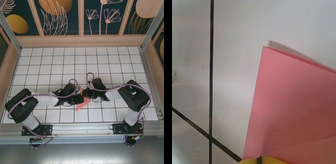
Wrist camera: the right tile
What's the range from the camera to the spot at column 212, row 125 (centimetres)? 13.5 centimetres.
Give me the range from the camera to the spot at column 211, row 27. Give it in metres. 0.126 metres.
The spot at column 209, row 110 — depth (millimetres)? 137 millimetres.
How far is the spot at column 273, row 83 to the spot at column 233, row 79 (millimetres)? 32 millimetres.
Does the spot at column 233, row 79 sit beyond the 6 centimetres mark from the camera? Yes.
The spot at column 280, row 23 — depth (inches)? 3.3 inches.
